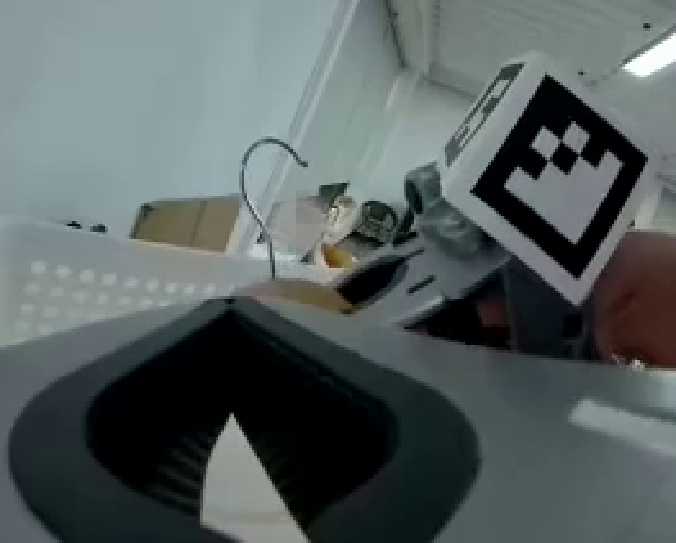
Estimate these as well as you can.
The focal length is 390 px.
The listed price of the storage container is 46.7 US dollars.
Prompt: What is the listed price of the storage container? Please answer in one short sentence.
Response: The listed price is 46.7 US dollars.

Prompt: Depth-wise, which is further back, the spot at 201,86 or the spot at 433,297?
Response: the spot at 201,86

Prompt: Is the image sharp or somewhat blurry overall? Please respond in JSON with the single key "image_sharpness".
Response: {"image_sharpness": "somewhat blurry"}

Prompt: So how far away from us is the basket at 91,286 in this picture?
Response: about 24.4 centimeters

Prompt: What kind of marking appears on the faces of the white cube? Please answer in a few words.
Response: Black-and-white square marker patterns

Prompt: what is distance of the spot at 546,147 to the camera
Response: about 13.2 centimeters

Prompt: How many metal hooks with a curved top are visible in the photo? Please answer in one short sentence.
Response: There is one curved metal hook visible.

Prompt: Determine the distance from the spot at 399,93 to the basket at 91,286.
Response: about 552.1 centimeters

